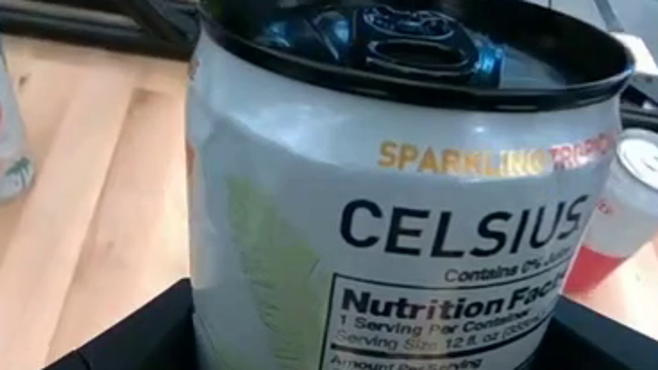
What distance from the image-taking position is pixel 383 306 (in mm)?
66

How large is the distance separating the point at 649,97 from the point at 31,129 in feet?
1.927

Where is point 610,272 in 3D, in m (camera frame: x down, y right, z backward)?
(0.064, 0.204, -0.426)

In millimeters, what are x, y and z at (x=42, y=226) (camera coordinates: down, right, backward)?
(28, -198, -388)

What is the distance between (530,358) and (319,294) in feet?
0.122

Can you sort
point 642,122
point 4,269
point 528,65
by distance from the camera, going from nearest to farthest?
point 528,65 → point 4,269 → point 642,122

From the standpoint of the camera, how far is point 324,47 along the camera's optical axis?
0.076 metres

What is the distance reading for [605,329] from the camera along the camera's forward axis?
82 mm

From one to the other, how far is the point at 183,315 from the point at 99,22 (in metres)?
0.493

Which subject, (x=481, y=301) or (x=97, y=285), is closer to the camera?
(x=481, y=301)

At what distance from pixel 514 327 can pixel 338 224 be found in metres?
0.029

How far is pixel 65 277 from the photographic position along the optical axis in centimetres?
36.9

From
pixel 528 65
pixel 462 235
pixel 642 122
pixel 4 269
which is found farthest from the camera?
pixel 642 122

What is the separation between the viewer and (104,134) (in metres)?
0.451

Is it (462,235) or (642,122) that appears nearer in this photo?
(462,235)

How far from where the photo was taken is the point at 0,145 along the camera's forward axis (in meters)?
0.358

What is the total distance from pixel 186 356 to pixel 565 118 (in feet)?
0.200

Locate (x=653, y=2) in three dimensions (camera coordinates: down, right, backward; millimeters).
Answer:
(-826, 1470, -2688)

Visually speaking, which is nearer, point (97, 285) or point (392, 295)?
point (392, 295)

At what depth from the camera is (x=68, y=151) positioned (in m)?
0.433

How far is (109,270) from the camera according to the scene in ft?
1.242

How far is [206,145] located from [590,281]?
1.400 ft

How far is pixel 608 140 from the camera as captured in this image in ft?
0.220
